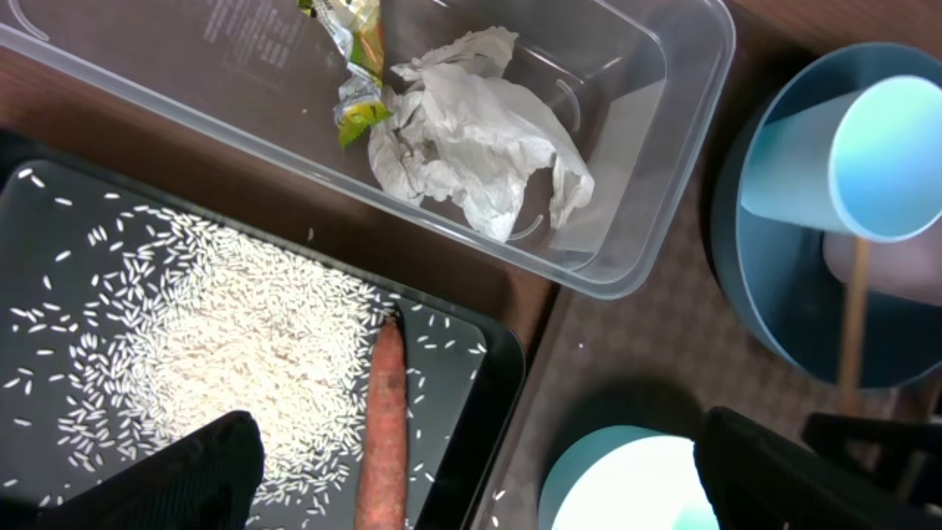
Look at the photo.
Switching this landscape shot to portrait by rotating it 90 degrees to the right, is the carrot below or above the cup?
Above

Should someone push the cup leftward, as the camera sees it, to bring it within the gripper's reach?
Yes

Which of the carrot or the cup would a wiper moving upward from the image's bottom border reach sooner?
The carrot

